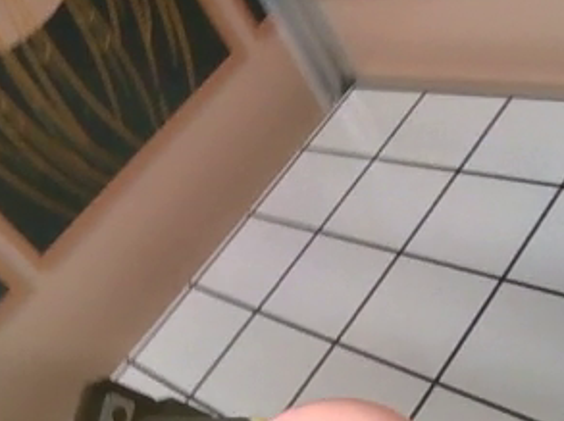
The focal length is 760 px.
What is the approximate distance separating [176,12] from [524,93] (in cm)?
35.6

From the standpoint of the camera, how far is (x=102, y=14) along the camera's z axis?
2.424 ft

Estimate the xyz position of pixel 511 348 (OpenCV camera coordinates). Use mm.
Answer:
(163, 99, 548)

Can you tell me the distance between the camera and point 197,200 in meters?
0.848

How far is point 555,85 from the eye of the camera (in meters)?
0.728

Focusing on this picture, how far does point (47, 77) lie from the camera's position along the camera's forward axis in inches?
27.98

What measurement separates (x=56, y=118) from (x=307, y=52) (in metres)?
0.321

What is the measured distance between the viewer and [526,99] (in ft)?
2.409

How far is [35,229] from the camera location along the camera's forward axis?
2.378ft

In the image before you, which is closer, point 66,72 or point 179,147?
point 66,72

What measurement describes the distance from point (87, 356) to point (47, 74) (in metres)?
0.292

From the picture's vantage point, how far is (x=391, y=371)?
1.912 ft

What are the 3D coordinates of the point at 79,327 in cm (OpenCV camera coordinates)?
(-21.0, 12.2, 77.2)

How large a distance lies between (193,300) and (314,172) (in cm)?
18.7

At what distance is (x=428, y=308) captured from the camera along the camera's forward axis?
1.997 ft

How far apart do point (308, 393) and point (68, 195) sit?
1.036 ft

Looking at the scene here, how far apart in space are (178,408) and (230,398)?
40.7cm

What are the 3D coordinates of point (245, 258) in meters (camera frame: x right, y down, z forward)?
(-0.038, 0.049, 0.765)

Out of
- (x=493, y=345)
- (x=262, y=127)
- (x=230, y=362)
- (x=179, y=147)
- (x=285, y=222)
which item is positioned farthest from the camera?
(x=262, y=127)

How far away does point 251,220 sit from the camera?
80.4 centimetres

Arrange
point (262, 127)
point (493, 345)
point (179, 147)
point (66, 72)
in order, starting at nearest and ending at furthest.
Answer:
point (493, 345), point (66, 72), point (179, 147), point (262, 127)

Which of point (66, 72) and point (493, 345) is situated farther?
point (66, 72)

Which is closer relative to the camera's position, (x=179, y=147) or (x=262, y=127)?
(x=179, y=147)
